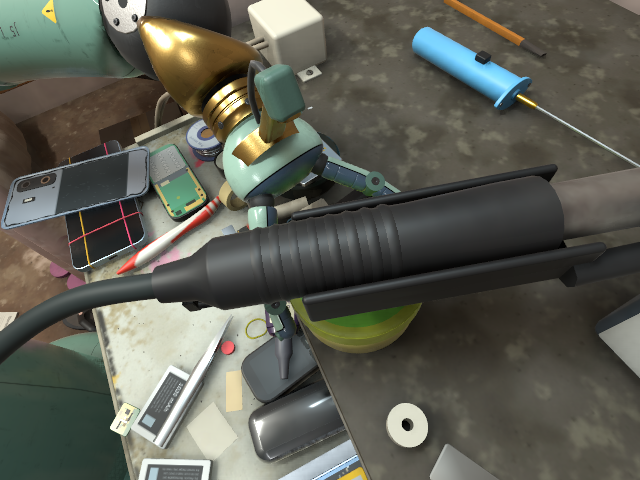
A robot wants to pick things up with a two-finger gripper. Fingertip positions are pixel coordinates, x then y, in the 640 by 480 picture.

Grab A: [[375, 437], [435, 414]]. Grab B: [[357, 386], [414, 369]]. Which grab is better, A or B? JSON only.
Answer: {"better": "A", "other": "misses"}

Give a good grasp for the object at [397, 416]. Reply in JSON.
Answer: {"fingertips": [[383, 388], [429, 468]]}

